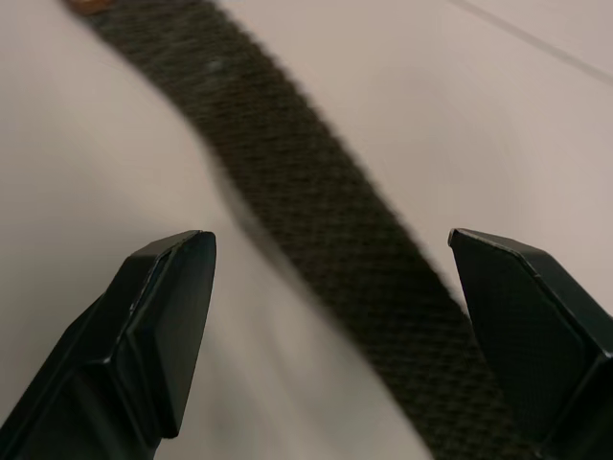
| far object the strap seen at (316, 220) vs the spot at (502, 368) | strap seen at (316, 220) |
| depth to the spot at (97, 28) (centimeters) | 11 |
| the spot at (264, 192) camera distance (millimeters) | 107 |
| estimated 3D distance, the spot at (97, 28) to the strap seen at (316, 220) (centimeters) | 9 |
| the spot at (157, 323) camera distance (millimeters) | 60 |
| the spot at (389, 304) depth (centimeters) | 10 |
